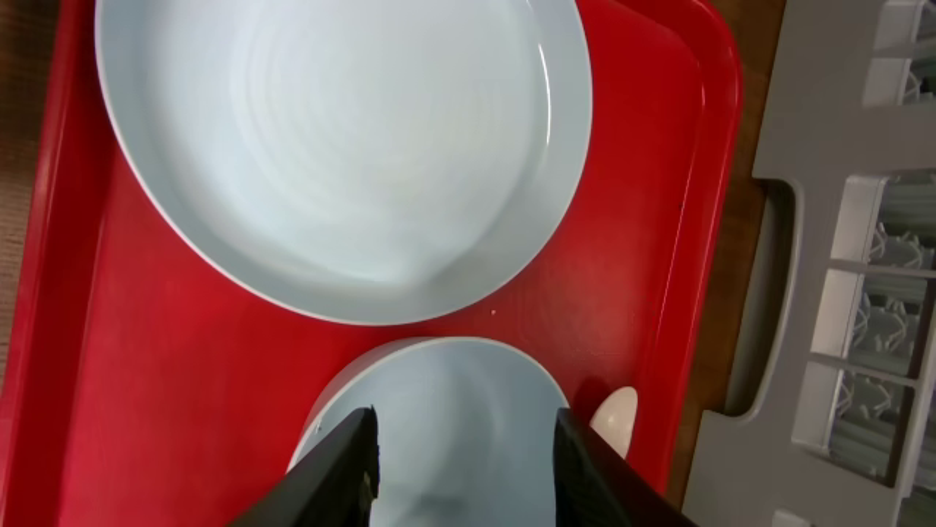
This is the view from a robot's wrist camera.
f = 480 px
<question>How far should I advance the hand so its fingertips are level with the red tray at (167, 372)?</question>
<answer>0.069 m</answer>
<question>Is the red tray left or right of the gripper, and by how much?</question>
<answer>left: 0.112 m</answer>
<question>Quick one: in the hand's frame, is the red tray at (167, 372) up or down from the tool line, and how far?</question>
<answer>down: 0.041 m</answer>
